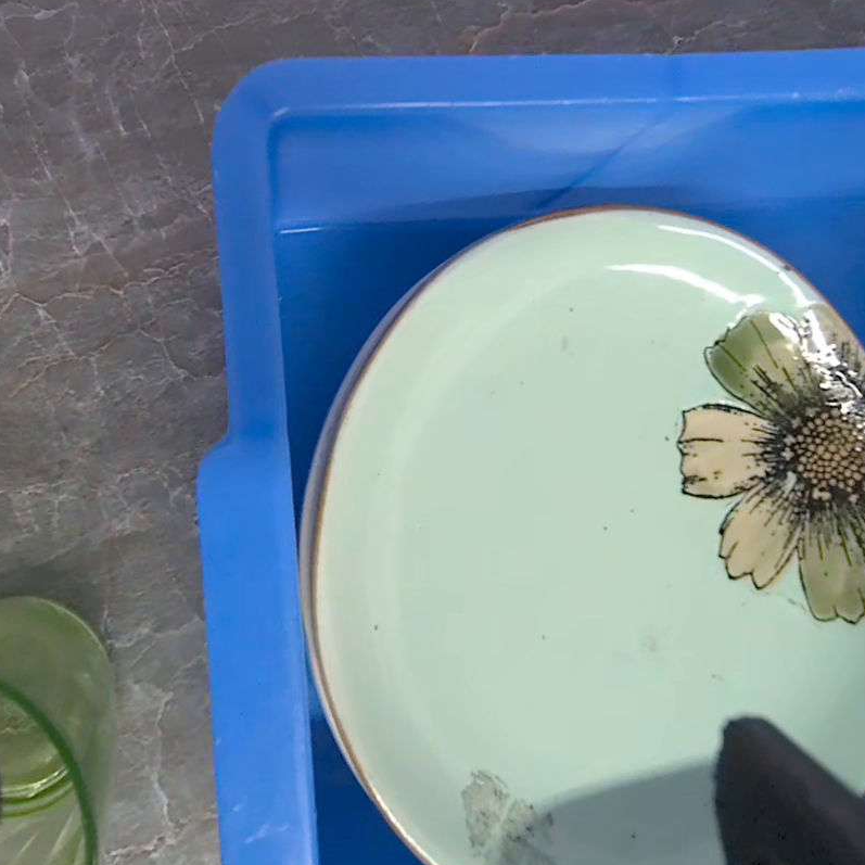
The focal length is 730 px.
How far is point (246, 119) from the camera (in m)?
0.16
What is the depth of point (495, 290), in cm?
21.5
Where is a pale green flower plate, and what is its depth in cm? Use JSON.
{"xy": [619, 496], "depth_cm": 23.2}
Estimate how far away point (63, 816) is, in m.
0.15
